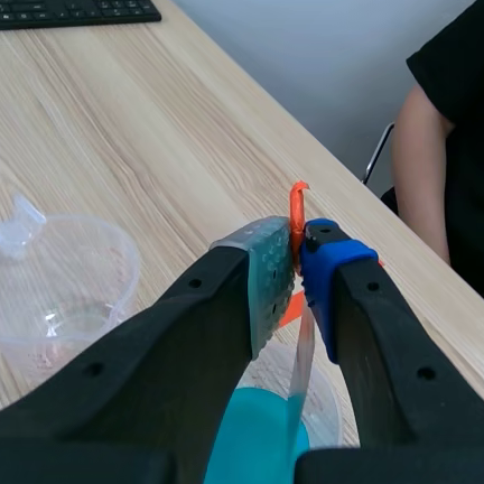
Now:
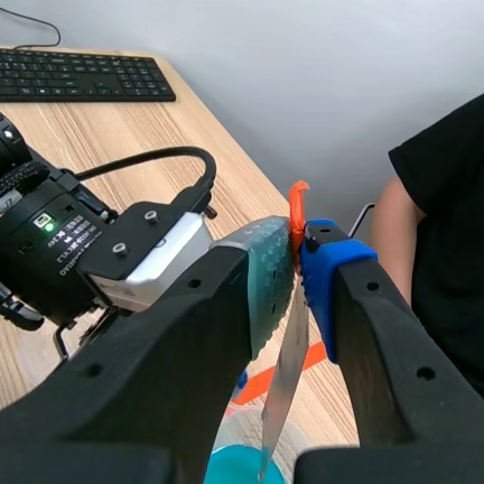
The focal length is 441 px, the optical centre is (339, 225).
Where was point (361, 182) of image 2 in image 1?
[381, 102]
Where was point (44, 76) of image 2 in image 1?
[6, 1]
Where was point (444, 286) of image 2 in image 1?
[483, 202]
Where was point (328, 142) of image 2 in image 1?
[341, 59]
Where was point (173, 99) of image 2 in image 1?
[158, 18]
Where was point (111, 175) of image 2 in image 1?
[91, 104]
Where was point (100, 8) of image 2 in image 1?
out of view
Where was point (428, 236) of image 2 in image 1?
[461, 149]
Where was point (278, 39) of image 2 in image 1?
out of view
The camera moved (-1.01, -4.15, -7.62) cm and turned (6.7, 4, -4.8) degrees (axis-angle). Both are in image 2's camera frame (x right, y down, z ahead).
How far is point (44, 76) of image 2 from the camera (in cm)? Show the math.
Same point in image 1: (6, 1)
Lens distortion: too large to triangulate
Estimated depth: about 62.1 cm
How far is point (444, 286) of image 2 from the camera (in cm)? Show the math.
Same point in image 1: (483, 202)
Lens distortion: small
Corrected for the turn = (483, 202) rotated by (-6.7, -4, 4.8) degrees = (449, 264)
Shift in y = 264 - 286 = -22 px
Pixels from centre = 264 - 225 = 39 px
Depth = (focal length * move down - pixels from centre * move ahead) / shift = (441 * (-4.15) - 39 * (-7.62)) / (-22) = (-1830.15 - (-297.18)) / (-22) = -1532.97 / (-22) = 69.7 cm
